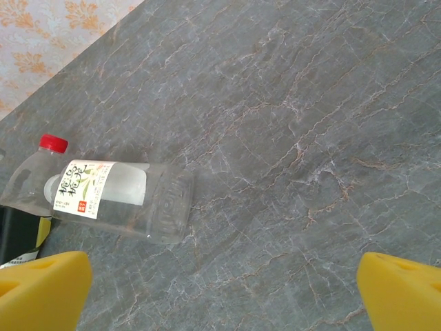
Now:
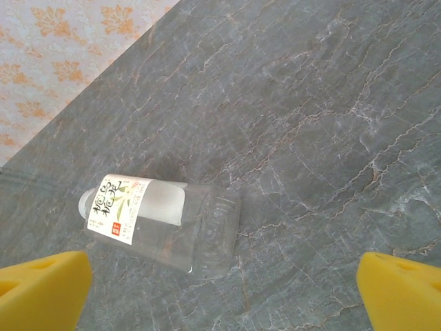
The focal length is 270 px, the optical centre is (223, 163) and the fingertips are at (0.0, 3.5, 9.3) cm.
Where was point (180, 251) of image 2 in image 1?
[142, 226]
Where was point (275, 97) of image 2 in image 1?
[225, 92]
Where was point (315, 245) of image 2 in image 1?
[252, 211]
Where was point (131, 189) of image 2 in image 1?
[96, 171]
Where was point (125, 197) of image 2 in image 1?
[91, 178]
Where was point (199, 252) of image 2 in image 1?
[157, 222]
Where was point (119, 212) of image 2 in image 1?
[85, 191]
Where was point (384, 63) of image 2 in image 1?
[308, 66]
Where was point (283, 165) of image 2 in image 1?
[230, 148]
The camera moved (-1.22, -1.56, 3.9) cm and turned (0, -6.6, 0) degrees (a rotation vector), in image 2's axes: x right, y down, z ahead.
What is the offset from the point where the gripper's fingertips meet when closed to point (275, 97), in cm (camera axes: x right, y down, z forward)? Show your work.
In image 1: (225, 92)
Lens distortion: small
Without the rotation = (225, 92) rotated by (0, 6.6, 0) degrees = (256, 91)
Shift in x = 256 − 275 = -19 px
Pixels from centre = 256 − 223 = 33 px
Depth = (focal length × move right − pixels from centre × move ahead) ÷ shift = (270 × (-1.22) − 33 × 3.9) ÷ (-19) = (-329.4 − 128.7) ÷ (-19) = -458.1 ÷ (-19) = 24.1 cm
Right of the camera = (x − centre x) × depth ÷ focal length = (275 − 223) × 24.1 ÷ 270 = 4.6 cm
Down from the camera = (y − centre y) × depth ÷ focal length = (97 − 163) × 24.1 ÷ 270 = -5.9 cm
From the fingertips = (right, down, depth) − fingertips = (4.6, -5.9, 24.1) − (0.0, 3.5, 9.3) = (4.6, -9.4, 14.8) cm
Between the fingers? no
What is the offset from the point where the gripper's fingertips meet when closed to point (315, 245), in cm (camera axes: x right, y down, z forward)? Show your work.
In image 1: (252, 211)
Lens distortion: small
Without the rotation = (252, 211) rotated by (0, 6.6, 0) degrees = (284, 212)
Shift in y = 212 − 245 = -33 px
Pixels from centre = 212 − 163 = 49 px
Depth = (focal length × move down − pixels from centre × move ahead) ÷ shift = (270 × (-1.56) − 49 × 3.9) ÷ (-33) = (-421.2 − 191.1) ÷ (-33) = -612.3 ÷ (-33) = 18.6 cm
Right of the camera = (x − centre x) × depth ÷ focal length = (315 − 223) × 18.6 ÷ 270 = 6.3 cm
Down from the camera = (y − centre y) × depth ÷ focal length = (245 − 163) × 18.6 ÷ 270 = 5.6 cm
From the fingertips = (right, down, depth) − fingertips = (6.3, 5.6, 18.6) − (0.0, 3.5, 9.3) = (6.3, 2.1, 9.3) cm
Between the fingers? no
